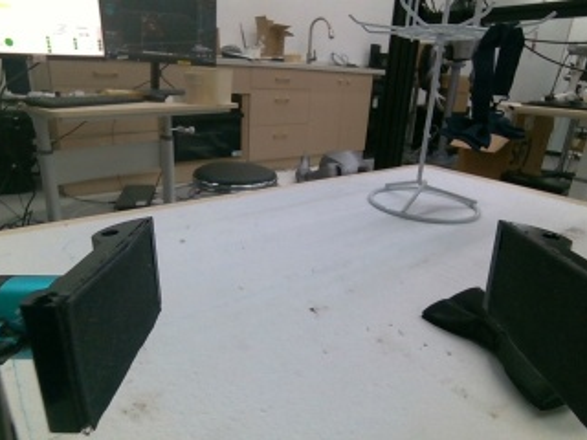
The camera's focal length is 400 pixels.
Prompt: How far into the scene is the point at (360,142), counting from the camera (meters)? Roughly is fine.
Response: 3.61 m

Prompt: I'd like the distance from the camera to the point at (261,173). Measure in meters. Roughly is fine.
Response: 1.49 m

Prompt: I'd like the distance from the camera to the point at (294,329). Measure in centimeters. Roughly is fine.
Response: 25 cm

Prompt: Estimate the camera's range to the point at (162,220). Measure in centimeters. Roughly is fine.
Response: 41 cm

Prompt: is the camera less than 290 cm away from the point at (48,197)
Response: yes

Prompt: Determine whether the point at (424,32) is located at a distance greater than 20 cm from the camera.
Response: yes

